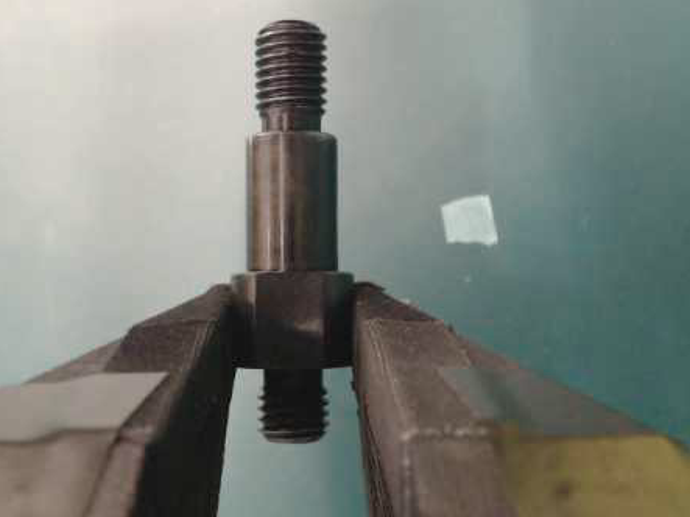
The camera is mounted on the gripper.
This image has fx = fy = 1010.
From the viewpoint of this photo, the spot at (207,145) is 25 cm away.
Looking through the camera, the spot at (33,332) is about 23 cm away.
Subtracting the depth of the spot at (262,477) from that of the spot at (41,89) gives 5 cm.
